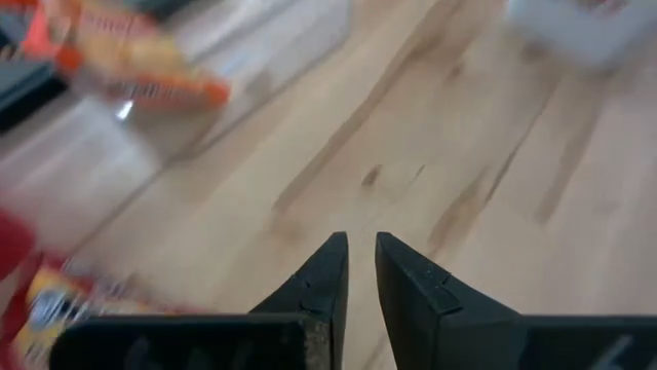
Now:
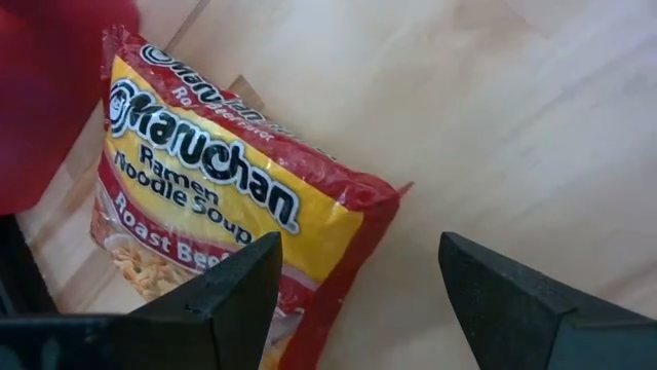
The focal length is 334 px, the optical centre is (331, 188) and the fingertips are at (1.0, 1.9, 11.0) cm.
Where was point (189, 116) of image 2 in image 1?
[108, 307]
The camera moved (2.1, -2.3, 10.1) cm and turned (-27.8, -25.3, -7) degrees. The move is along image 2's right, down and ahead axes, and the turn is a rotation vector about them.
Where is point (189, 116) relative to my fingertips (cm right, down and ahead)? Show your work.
Match in image 1: (108, 307)
Lens distortion: small
Without the rotation = (108, 307) rotated by (27.8, 25.3, 7) degrees = (286, 118)
Parallax in x = 286 − 189 = 97 px
Pixels from centre = 286 − 331 = -45 px
Depth = (focal length × move right − pixels from centre × move ahead) ÷ parallax = (334 × 2.1 − (-45) × 10.1) ÷ 97 = (701.4 − (-454.5)) ÷ 97 = 1155.9 ÷ 97 = 11.9 cm
Right of the camera = (x − centre x) × depth ÷ focal length = (189 − 331) × 11.9 ÷ 334 = -5.1 cm
Down from the camera = (y − centre y) × depth ÷ focal length = (116 − 188) × 11.9 ÷ 334 = -2.6 cm
Offset = (right, down, depth) − fingertips = (-5.1, -2.6, 11.9) − (1.0, 1.9, 11.0) = (-6.1, -4.5, 0.9) cm
Between the fingers? no
